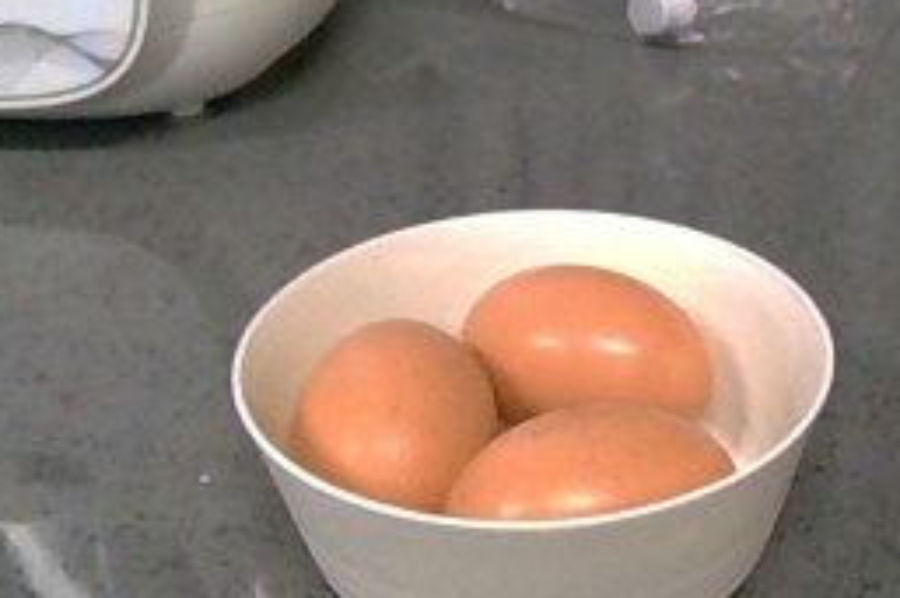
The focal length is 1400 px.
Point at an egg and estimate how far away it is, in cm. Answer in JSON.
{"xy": [565, 337], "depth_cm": 29.3}
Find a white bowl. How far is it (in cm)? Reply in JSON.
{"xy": [495, 592], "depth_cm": 23.9}
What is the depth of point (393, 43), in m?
0.570
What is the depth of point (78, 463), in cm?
32.2
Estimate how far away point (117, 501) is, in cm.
30.9
